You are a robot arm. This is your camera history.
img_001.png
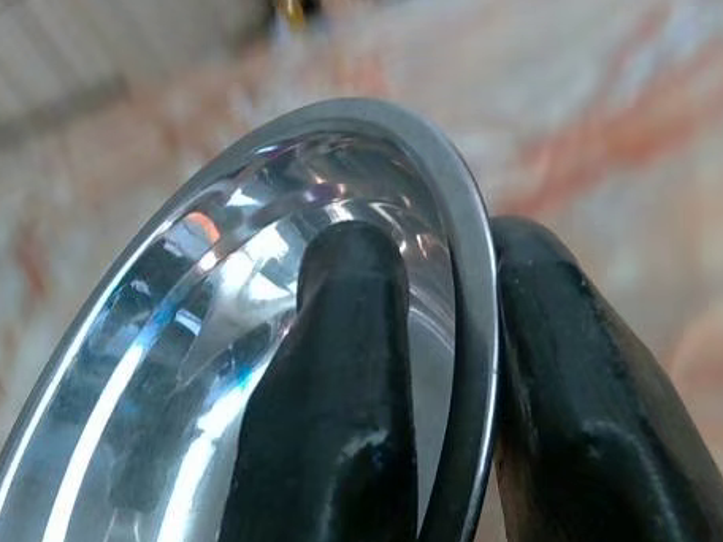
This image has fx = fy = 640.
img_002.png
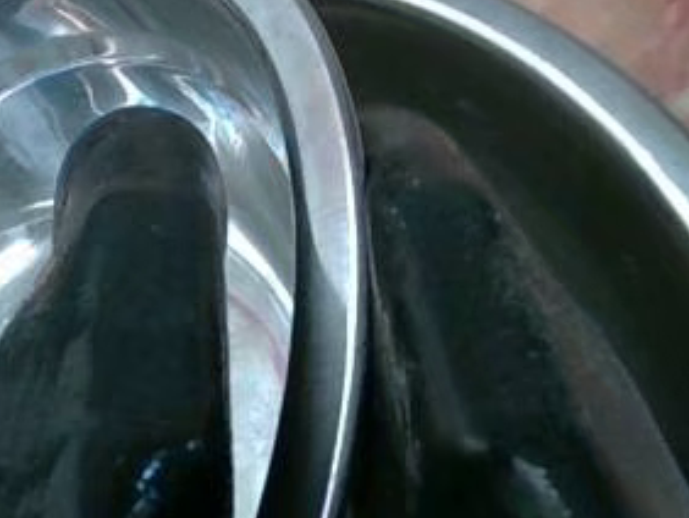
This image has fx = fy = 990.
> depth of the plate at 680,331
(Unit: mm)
I'd estimate 101 mm.
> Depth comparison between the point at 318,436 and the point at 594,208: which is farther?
The farther one is the point at 594,208.
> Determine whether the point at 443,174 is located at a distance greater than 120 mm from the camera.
no
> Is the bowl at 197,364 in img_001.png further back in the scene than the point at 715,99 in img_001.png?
no
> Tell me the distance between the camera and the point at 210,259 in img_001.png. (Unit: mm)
The camera is 179 mm from the point at 210,259 in img_001.png.
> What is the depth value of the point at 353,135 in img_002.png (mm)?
The camera is 88 mm from the point at 353,135 in img_002.png.
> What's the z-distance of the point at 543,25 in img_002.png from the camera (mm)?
I'd say 132 mm.
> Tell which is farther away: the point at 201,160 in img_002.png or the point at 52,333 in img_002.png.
the point at 201,160 in img_002.png
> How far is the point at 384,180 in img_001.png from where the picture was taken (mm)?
The depth is 128 mm.
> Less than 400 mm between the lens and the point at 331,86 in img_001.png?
no
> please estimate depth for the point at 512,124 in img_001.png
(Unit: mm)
It's about 373 mm away.
